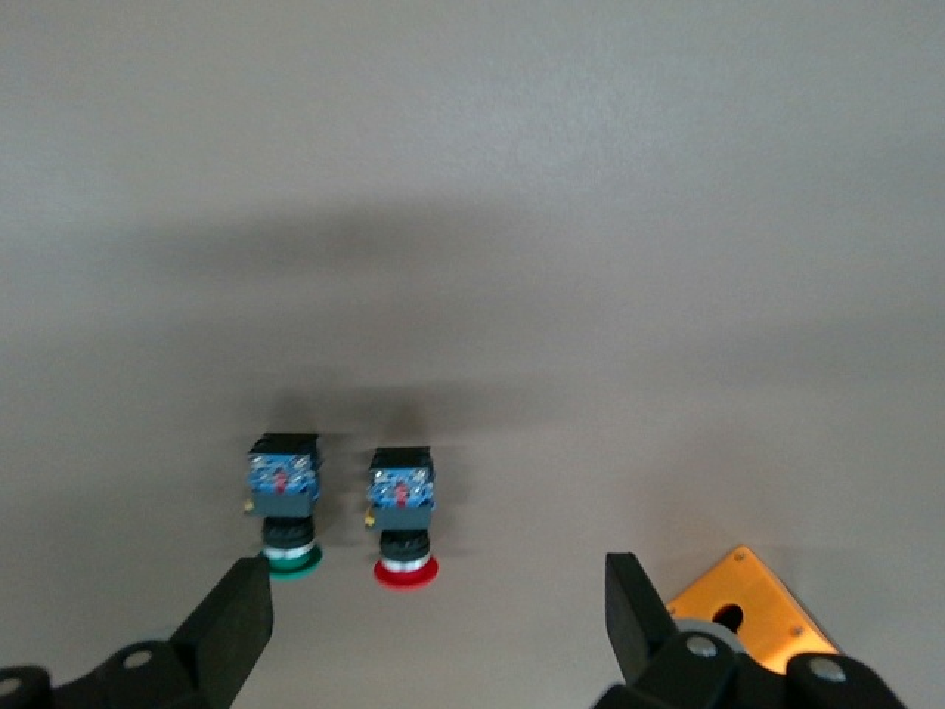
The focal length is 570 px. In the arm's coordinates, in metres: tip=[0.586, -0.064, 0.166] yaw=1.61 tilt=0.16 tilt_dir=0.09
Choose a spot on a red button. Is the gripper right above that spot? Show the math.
Red button: at (403, 523)
Where the gripper would land: (451, 376)
Error right in the picture ≈ -0.028 m
Error up in the picture ≈ -0.079 m
Picture right, in the arm's axes = (cos(yaw), sin(yaw)) = (cos(1.61), sin(1.61)) = (-0.039, 0.999)
Picture up, in the arm's axes = (-sin(yaw), cos(yaw)) = (-0.999, -0.039)
Move = error right * picture right + error up * picture up = -0.028 * (-0.039, 0.999) + (-0.079) * (-0.999, -0.039) = (0.080, -0.025) m
Target = tip + move = (0.586, -0.064) + (0.080, -0.025) = (0.666, -0.089) m
Distance to move = sqrt(0.080^2 + (-0.025)^2) = 0.084 m
Lined up (within 0.02 m)? 0.084 >= 0.02, so no
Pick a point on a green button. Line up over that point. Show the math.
Green button: at (287, 508)
Where the gripper would land: (451, 376)
Error right in the picture ≈ -0.094 m
Error up in the picture ≈ -0.068 m
Picture right, in the arm's axes = (cos(yaw), sin(yaw)) = (cos(1.61), sin(1.61)) = (-0.039, 0.999)
Picture up, in the arm's axes = (-sin(yaw), cos(yaw)) = (-0.999, -0.039)
Move = error right * picture right + error up * picture up = -0.094 * (-0.039, 0.999) + (-0.068) * (-0.999, -0.039) = (0.072, -0.091) m
Target = tip + move = (0.586, -0.064) + (0.072, -0.091) = (0.658, -0.155) m
Distance to move = sqrt(0.072^2 + (-0.091)^2) = 0.116 m
Lined up to begin with (within 0.02 m)? 0.116 >= 0.02, so no
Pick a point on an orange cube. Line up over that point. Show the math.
Orange cube: at (744, 600)
Where the gripper would land: (451, 376)
Error right in the picture ≈ 0.173 m
Error up in the picture ≈ -0.132 m
Picture right, in the arm's axes = (cos(yaw), sin(yaw)) = (cos(1.61), sin(1.61)) = (-0.039, 0.999)
Picture up, in the arm's axes = (-sin(yaw), cos(yaw)) = (-0.999, -0.039)
Move = error right * picture right + error up * picture up = 0.173 * (-0.039, 0.999) + (-0.132) * (-0.999, -0.039) = (0.125, 0.178) m
Target = tip + move = (0.586, -0.064) + (0.125, 0.178) = (0.711, 0.114) m
Distance to move = sqrt(0.125^2 + 0.178^2) = 0.218 m
Lined up to begin with (within 0.02 m)? 0.218 >= 0.02, so no
